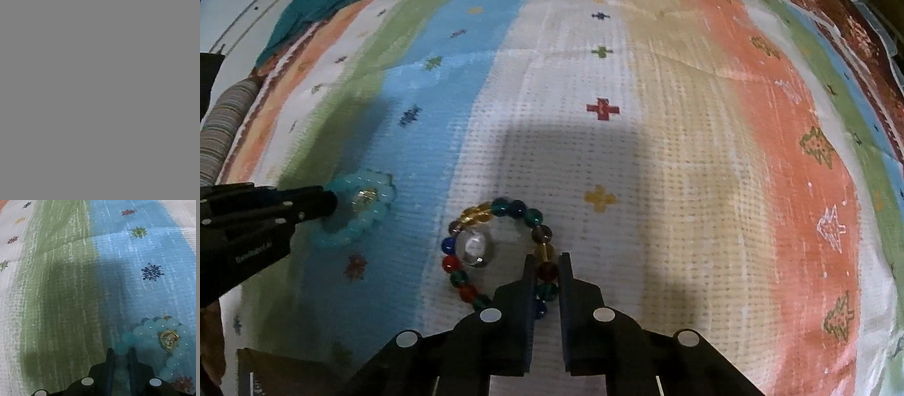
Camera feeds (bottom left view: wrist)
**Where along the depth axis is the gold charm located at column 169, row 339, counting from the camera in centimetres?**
approximately 11.9 centimeters

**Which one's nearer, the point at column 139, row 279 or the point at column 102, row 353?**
the point at column 102, row 353

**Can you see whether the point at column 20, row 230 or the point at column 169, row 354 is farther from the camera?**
the point at column 20, row 230

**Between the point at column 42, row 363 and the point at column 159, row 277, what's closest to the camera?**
the point at column 42, row 363

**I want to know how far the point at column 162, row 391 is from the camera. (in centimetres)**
approximately 5.7 centimeters

